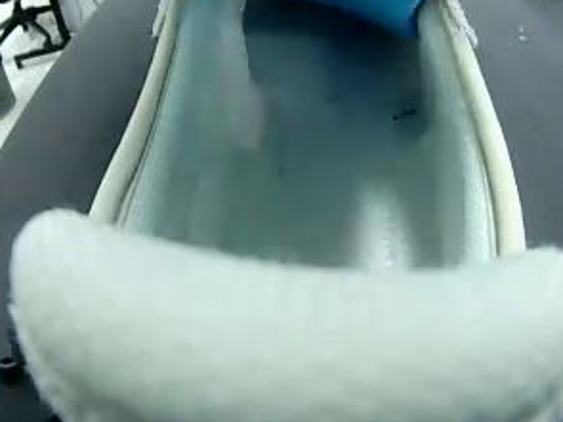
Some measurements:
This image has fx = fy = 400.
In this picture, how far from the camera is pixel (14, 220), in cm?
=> 16.6 centimetres.
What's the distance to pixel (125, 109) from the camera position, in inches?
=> 8.3 inches.
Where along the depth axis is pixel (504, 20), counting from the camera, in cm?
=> 26.0 centimetres.
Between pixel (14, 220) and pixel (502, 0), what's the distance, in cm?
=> 39.7 centimetres.
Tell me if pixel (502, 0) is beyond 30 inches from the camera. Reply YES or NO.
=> NO.
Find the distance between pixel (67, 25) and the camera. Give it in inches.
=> 63.4 inches.
